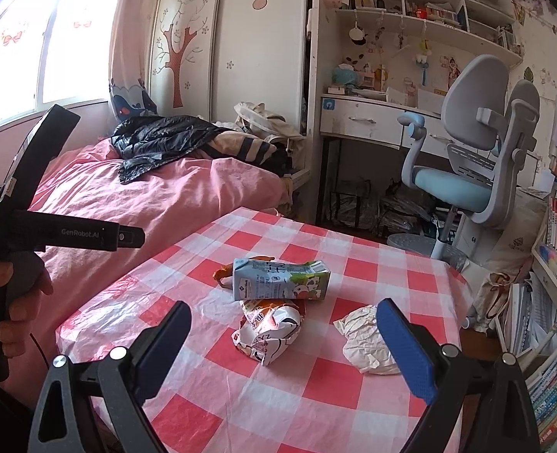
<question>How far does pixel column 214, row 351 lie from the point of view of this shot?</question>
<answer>Maybe 23.2 centimetres.</answer>
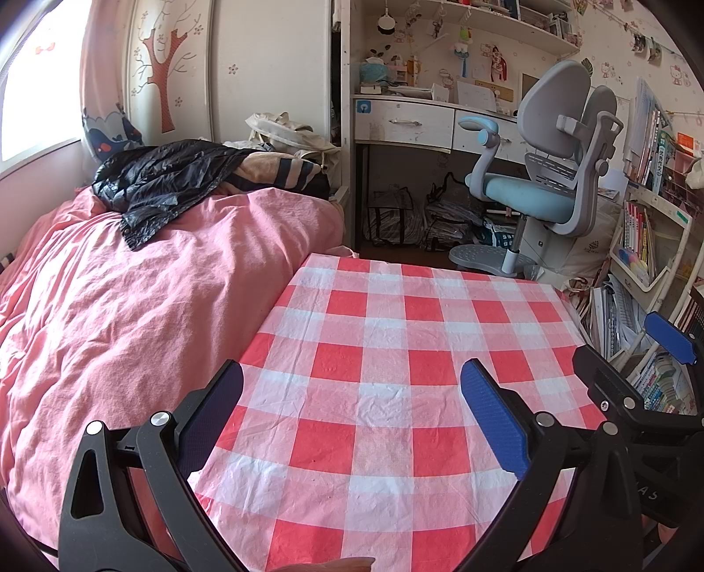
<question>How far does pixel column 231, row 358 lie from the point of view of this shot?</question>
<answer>Maybe 29.4 centimetres.</answer>
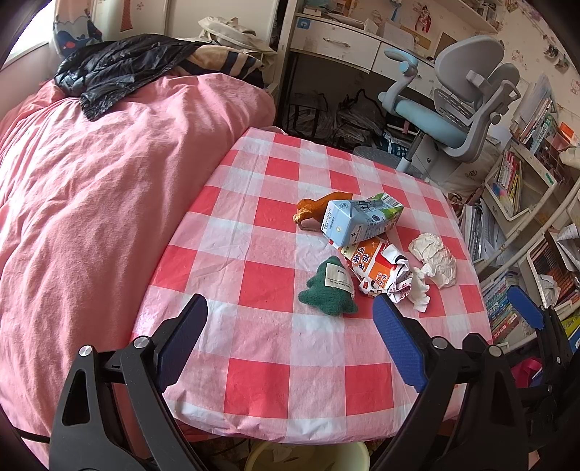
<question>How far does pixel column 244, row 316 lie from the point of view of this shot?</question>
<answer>Maybe 20.5 centimetres.</answer>
